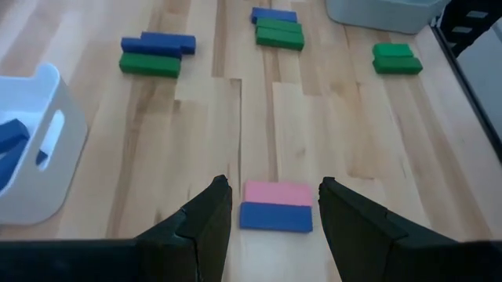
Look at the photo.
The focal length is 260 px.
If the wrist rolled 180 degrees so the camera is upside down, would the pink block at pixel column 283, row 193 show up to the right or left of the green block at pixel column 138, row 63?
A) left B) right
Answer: A) left
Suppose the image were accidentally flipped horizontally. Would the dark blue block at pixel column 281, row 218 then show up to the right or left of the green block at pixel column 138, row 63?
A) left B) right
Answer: A) left
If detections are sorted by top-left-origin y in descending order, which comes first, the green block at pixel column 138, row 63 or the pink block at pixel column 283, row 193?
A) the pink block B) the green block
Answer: A) the pink block
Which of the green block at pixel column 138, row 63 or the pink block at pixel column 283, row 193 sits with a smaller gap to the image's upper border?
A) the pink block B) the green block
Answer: B) the green block
